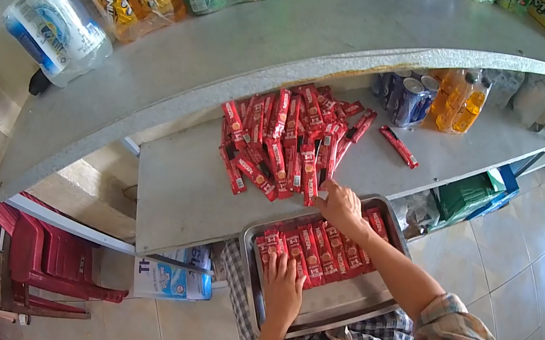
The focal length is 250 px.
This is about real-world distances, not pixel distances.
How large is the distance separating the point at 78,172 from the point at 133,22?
631 mm

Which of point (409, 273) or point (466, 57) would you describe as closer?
point (466, 57)

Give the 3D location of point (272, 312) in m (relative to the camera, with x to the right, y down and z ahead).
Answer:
(0.000, 0.259, 0.410)

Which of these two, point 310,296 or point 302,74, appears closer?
point 302,74

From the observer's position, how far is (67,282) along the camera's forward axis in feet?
2.22

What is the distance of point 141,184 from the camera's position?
65.6 cm

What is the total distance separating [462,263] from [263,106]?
3.700 feet

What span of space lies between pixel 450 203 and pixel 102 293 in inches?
59.85

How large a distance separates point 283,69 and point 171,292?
89.8 centimetres

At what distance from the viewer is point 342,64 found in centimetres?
20.2

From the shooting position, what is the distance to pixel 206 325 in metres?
0.94

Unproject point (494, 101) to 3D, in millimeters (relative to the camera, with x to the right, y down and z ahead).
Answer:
(796, -281, 625)

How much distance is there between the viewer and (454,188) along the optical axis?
2.503ft

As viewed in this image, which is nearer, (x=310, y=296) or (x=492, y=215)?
(x=310, y=296)

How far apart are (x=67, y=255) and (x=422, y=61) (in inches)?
46.12

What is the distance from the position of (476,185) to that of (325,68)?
0.87 meters

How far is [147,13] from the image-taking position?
0.851 feet

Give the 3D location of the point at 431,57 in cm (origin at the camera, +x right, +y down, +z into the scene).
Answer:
(15.8, -11.8, 19.8)

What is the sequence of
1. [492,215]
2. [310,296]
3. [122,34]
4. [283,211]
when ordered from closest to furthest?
1. [122,34]
2. [310,296]
3. [283,211]
4. [492,215]

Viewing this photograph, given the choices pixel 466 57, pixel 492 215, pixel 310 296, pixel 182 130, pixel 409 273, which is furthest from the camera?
pixel 492 215

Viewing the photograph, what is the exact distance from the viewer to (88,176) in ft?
2.32

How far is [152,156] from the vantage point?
2.291ft

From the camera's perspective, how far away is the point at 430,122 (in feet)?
2.04
